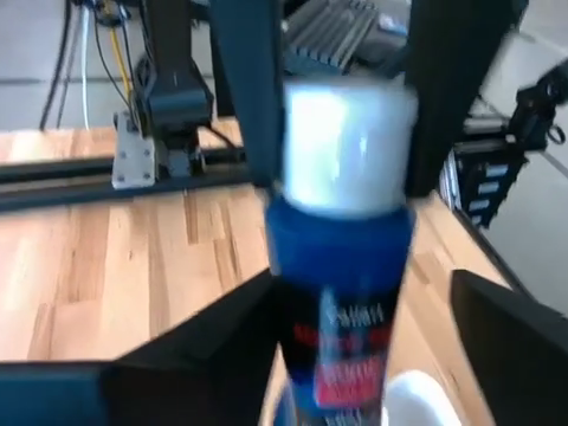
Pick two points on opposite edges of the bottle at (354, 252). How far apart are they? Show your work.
True size ≈ 2.8 cm
Edge pixels: (268, 251), (407, 253)
Size in pixels = √((407 − 268)² + (253 − 251)²) = 139 px
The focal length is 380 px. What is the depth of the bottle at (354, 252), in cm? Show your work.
Depth = focal length × true size / size in pixels = 380 × 2.8 / 139 = 7.7 cm
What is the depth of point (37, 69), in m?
2.40
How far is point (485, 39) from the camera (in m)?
0.06
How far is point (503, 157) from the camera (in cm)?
67.8
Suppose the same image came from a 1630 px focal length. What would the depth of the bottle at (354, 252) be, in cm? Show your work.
Depth = focal length × true size / size in pixels = 1630 × 2.8 / 139 = 32.8 cm
